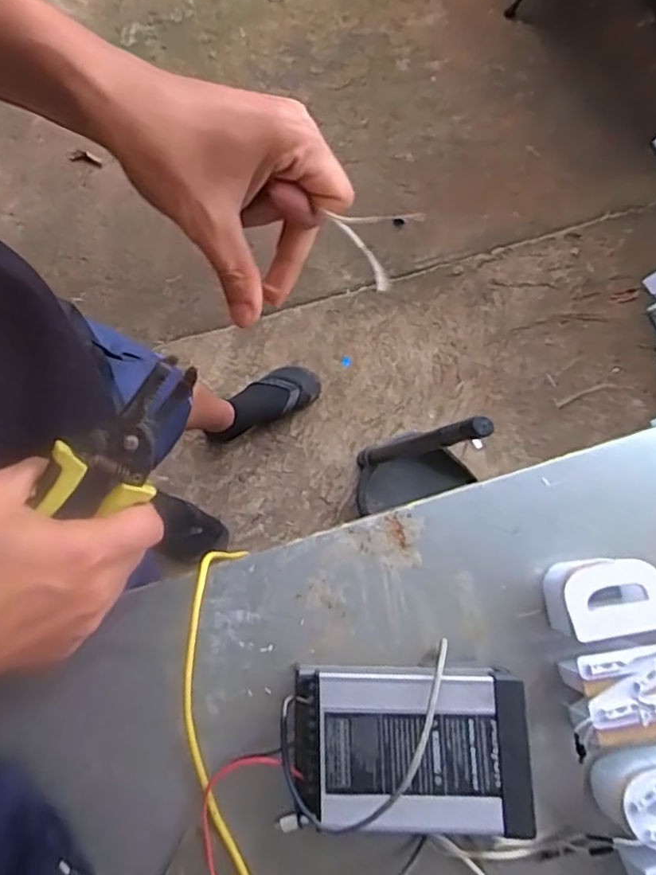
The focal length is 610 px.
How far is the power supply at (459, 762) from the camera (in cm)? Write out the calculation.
Edges: (291, 755), (530, 756)
Actual size ≈ 19.1 cm
Size in the image = √((530 − 291)² + (756 − 755)²) = 239 px
Distance from the camera = focal length × actual size / size in the image = 610 × 19.1 / 239 = 48.7 cm
